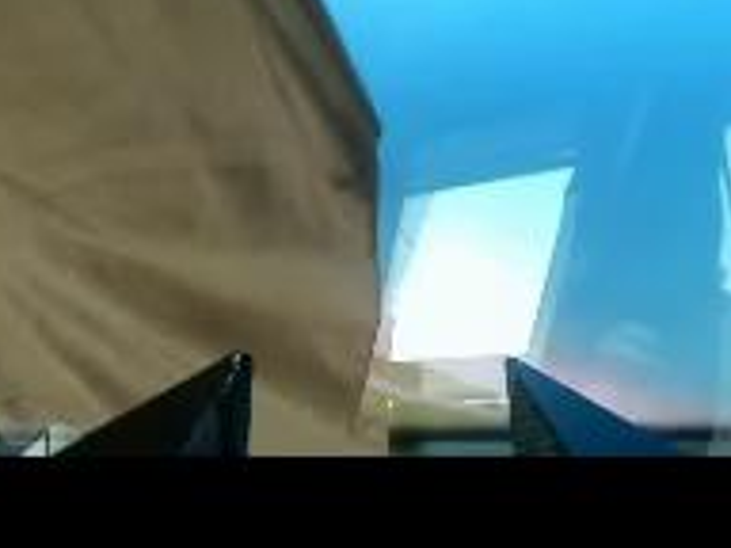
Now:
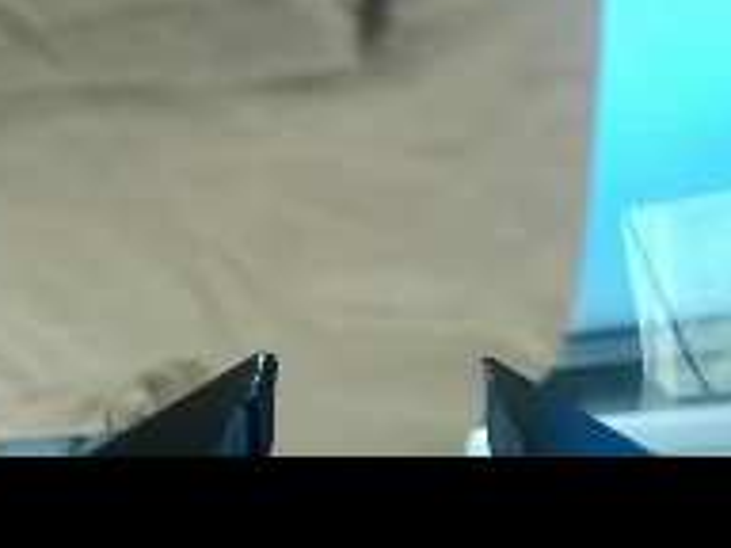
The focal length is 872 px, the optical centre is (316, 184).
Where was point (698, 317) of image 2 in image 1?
[697, 425]
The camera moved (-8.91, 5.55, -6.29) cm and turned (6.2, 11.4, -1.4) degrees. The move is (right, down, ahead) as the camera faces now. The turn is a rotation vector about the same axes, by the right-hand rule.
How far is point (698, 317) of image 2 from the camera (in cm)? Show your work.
Match in image 1: (697, 425)
Lens distortion: small
With the camera's turn undone = (697, 425) rotated by (-6.2, -11.4, 1.4) degrees = (507, 518)
Parallax in y = 518 - 317 = 201 px
Pixels from centre = 518 - 184 = 334 px
Depth = (focal length × move down - pixels from centre × move ahead) / parallax = (872 × 5.55 - 334 × (-6.29)) / 201 = (4839.6 - (-2100.86)) / 201 = 6940.46 / 201 = 34.5 cm
